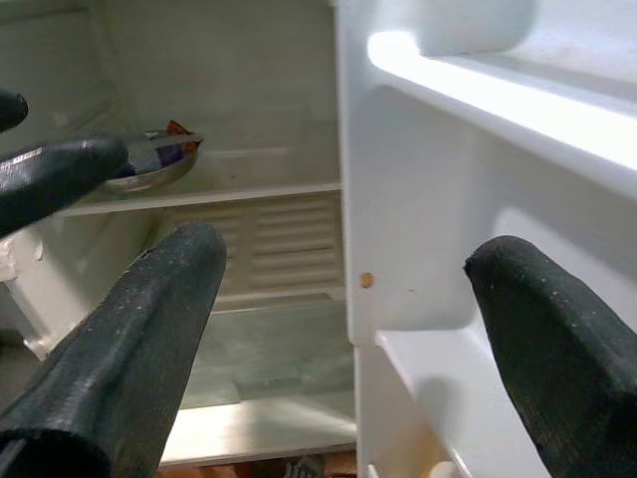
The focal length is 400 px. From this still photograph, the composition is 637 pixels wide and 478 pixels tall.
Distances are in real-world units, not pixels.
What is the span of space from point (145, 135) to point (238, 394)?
1.408 feet

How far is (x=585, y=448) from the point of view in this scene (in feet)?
0.208

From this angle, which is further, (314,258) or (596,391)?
(314,258)

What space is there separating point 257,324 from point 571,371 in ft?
1.735

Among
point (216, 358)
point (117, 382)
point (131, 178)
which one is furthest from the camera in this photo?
point (216, 358)

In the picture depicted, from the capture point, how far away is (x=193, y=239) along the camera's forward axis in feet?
0.292

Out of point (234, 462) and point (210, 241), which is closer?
point (210, 241)

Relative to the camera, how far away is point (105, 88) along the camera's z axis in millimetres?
554

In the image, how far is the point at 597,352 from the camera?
6.1cm

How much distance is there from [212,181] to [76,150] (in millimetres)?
317

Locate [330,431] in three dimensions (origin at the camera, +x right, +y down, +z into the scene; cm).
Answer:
(2.2, 30.2, 62.1)

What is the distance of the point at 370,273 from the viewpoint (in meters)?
0.286

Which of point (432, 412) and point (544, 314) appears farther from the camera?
point (432, 412)

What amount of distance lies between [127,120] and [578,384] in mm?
654

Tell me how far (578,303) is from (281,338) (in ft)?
1.811

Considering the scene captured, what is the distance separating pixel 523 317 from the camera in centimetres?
7.9

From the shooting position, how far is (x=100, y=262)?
51.9 centimetres

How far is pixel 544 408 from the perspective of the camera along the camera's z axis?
0.073 metres

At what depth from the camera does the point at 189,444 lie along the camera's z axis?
0.625 meters

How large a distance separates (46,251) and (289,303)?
0.934 ft

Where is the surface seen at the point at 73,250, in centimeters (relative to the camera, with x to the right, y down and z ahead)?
(-28.6, 1.7, 47.0)

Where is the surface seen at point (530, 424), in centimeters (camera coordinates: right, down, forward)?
(4.1, 3.6, 7.7)

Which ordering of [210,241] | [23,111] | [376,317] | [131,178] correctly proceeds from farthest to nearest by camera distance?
[131,178], [376,317], [23,111], [210,241]
